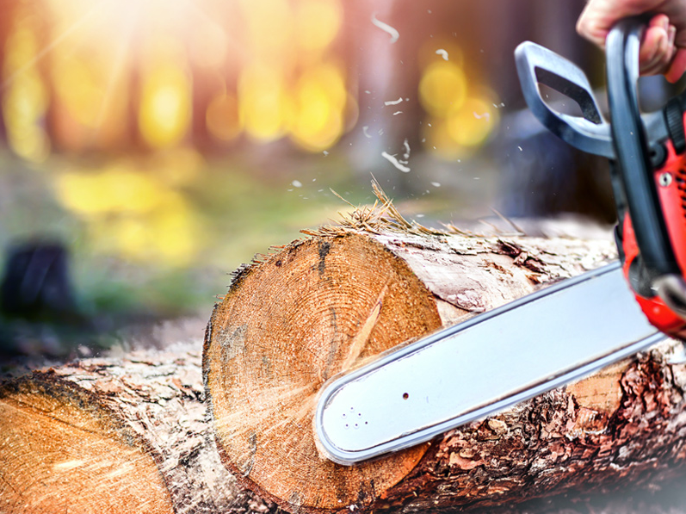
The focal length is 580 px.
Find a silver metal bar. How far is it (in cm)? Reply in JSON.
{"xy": [482, 367], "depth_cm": 63.3}
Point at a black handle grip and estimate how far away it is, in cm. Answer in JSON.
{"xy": [634, 147], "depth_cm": 46.2}
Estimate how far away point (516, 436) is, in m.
0.739
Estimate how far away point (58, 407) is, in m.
0.680
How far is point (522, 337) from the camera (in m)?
0.630
